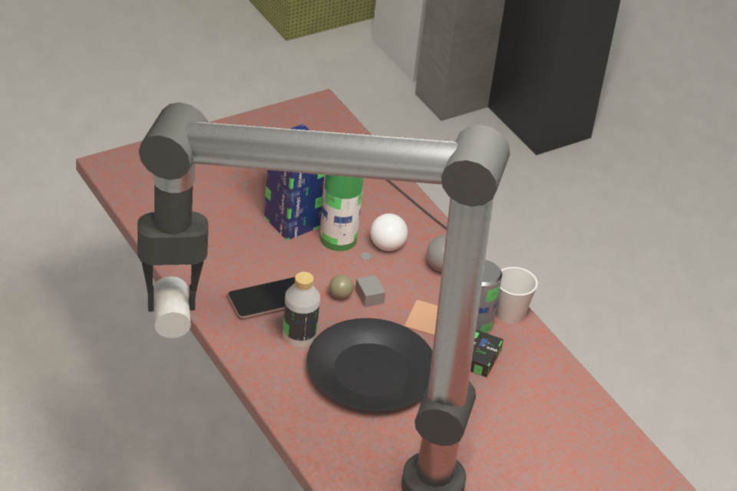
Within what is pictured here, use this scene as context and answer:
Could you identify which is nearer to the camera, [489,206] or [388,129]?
[489,206]

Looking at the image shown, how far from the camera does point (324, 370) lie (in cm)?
289.5

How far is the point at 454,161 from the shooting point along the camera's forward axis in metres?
2.28

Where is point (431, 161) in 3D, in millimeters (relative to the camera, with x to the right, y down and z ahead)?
(83, -111, 2308)

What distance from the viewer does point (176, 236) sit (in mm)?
2519

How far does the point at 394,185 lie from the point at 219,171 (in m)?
0.33

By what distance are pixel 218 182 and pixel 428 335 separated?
0.53 meters

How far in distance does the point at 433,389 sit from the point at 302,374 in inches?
15.21

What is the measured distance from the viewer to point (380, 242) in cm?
311.6

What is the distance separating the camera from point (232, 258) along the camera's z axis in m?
3.10

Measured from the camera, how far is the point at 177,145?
7.837ft

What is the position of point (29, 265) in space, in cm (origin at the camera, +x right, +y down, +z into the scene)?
(-80.6, 4.7, 417.5)

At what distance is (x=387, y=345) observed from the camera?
296.1cm

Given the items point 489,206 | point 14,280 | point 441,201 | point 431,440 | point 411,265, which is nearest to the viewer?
point 489,206

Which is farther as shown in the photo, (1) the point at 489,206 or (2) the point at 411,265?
(2) the point at 411,265

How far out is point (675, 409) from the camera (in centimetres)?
399.8

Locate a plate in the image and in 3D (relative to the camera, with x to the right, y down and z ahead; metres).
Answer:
[370,364], at (0.003, 0.198, 2.926)

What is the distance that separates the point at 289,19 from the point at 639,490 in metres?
2.46
